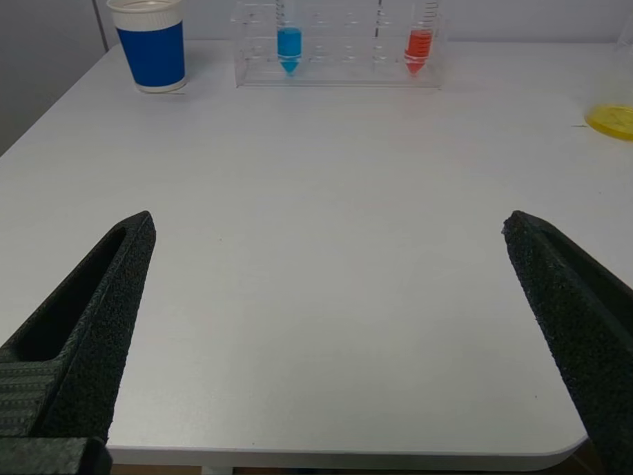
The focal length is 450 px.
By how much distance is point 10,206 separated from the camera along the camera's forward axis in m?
0.341

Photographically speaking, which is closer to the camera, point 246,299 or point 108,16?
point 246,299

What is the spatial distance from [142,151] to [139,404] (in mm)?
257

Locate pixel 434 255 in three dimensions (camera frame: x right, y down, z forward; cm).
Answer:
(8.1, 1.2, 31.2)

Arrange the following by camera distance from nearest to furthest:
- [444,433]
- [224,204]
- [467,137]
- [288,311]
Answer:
1. [444,433]
2. [288,311]
3. [224,204]
4. [467,137]

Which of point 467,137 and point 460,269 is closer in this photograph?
point 460,269

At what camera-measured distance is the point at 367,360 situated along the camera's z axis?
24.7 centimetres

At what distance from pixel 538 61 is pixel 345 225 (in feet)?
1.495

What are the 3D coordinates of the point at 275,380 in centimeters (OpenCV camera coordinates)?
(-2.2, 7.6, 23.6)

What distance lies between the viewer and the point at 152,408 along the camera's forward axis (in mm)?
222

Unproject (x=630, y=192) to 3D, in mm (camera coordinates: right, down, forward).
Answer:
(258, -37, 376)

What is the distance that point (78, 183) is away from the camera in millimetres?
365

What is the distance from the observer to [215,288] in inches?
11.13

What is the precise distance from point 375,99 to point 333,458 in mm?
395

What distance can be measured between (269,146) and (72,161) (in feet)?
0.590

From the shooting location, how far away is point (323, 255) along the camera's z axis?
30.9 centimetres

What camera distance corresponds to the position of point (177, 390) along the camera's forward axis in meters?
0.229

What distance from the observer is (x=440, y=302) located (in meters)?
0.280

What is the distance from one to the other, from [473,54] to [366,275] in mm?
472

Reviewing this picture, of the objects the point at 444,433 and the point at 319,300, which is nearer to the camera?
the point at 444,433

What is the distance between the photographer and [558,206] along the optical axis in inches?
14.09

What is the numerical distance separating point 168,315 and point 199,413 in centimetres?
6.8

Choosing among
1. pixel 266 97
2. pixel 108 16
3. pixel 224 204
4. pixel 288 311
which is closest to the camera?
pixel 288 311
